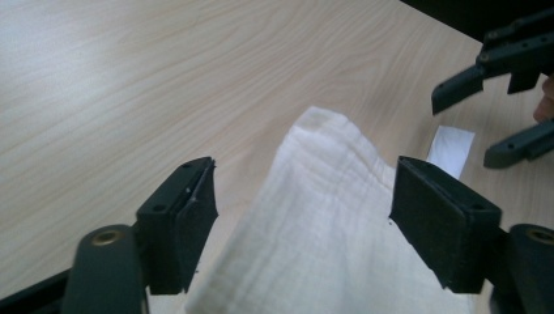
[INFO] excess range of the surface at 320,72 relative to the surface at 410,149: 3.8 cm.
[INFO] greater camera distance (the surface at 515,232, the surface at 26,98): The surface at 26,98.
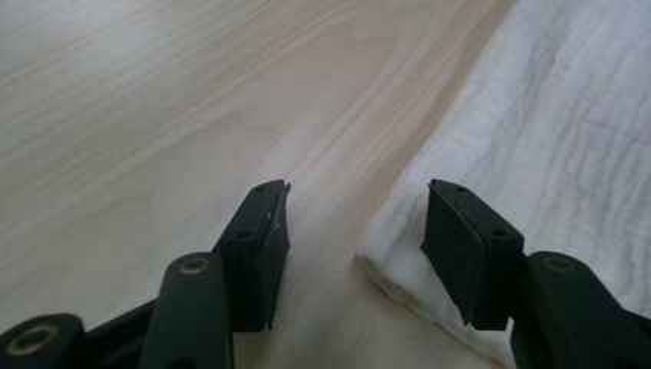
[INFO] excess range of the surface at 627,219 relative to the surface at 28,125: 2.7 cm.
[INFO] greater camera distance (the surface at 72,37, the surface at 532,25): The surface at 532,25.
